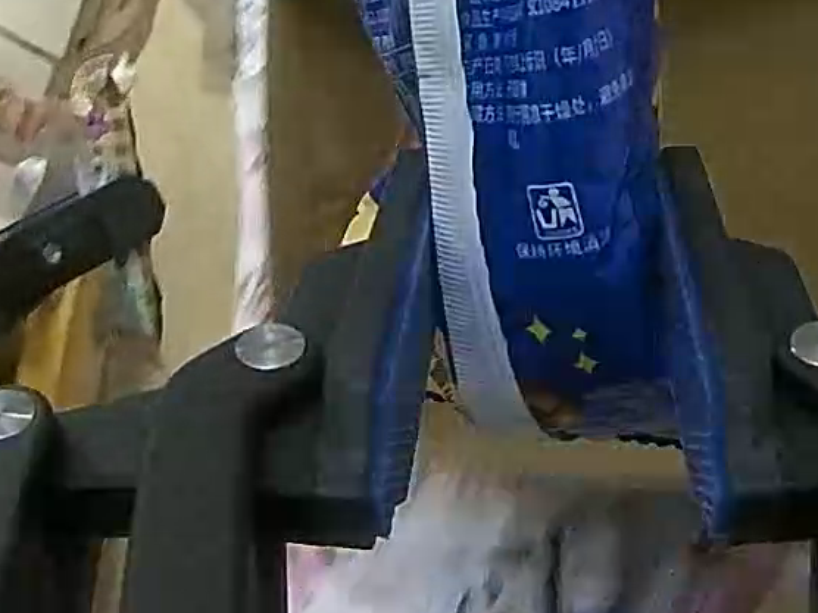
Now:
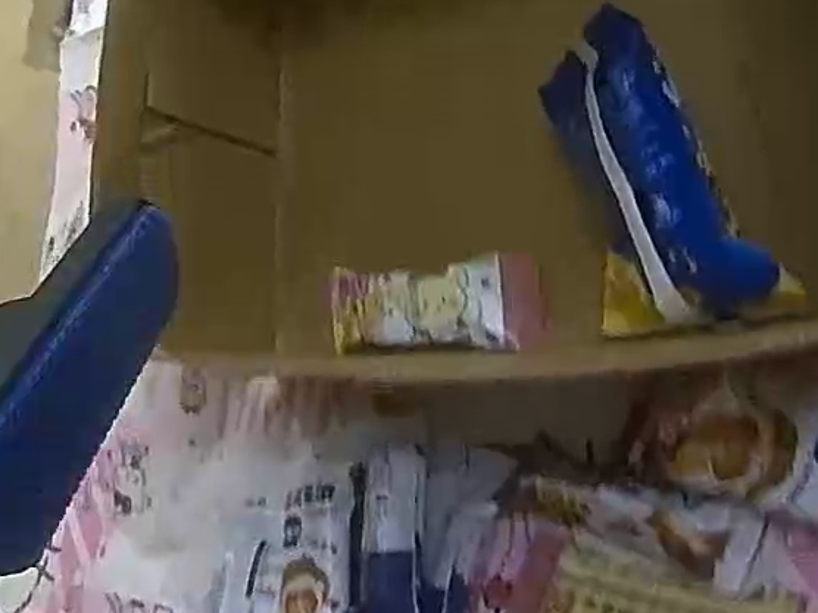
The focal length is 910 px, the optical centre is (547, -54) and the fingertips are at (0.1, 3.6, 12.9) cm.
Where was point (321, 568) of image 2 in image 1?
out of view
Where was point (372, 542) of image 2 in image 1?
[568, 602]
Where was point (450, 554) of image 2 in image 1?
[647, 610]
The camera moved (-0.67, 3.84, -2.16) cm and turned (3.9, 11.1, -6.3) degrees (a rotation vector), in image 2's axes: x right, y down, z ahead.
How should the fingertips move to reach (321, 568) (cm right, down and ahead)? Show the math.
Match in image 1: out of view, so can't triangulate
Depth ≈ 25.0 cm
Right of the camera ≈ -7.7 cm
Down from the camera ≈ 21.2 cm
Offset = (right, down, depth) − fingertips = (-7.7, 21.2, 25.0) − (0.1, 3.6, 12.9) = (-7.8, 17.6, 12.1) cm
Between the fingers? no
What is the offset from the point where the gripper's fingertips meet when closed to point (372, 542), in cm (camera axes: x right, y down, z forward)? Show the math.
Match in image 1: (568, 602)
Lens distortion: too large to triangulate
Depth ≈ 24.3 cm
Right of the camera ≈ -5.6 cm
Down from the camera ≈ 19.2 cm
Offset = (right, down, depth) − fingertips = (-5.6, 19.2, 24.3) − (0.1, 3.6, 12.9) = (-5.7, 15.6, 11.4) cm
Between the fingers? no
